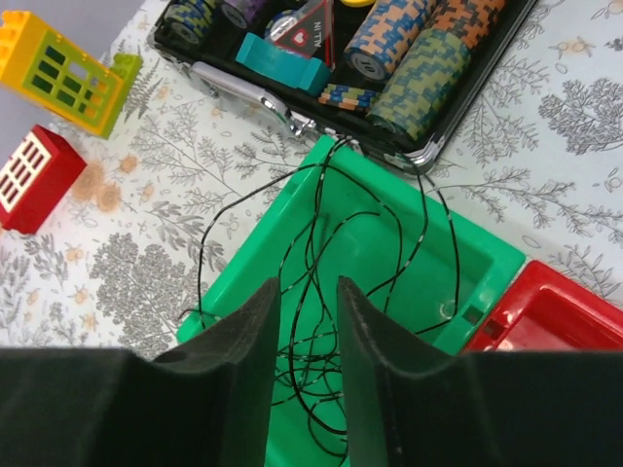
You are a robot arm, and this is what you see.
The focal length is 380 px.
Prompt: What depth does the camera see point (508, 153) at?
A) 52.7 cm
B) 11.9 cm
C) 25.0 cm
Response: C)

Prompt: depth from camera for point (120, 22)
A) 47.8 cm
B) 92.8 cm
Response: A)

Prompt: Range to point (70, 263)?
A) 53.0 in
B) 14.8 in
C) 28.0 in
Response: B)

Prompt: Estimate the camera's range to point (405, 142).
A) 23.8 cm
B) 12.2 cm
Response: A)

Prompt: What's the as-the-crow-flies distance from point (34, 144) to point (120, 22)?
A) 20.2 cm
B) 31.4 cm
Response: A)

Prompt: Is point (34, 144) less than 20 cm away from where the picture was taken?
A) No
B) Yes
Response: A)

